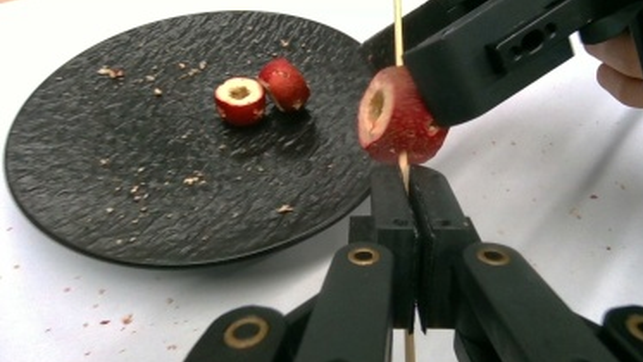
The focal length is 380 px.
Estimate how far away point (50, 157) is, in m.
0.184
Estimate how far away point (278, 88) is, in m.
0.211
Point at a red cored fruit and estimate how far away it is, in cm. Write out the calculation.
Location: (399, 130)
Edge pixels: (369, 86), (421, 162)
Size in the image = √((421 - 369)² + (162 - 86)²) = 92 px
Physical size ≈ 2.4 cm
Depth = focal length × physical size / size in the image = 380 × 2.4 / 92 = 9.9 cm
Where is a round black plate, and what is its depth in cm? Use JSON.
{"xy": [159, 188], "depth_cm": 18.6}
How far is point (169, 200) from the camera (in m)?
0.181
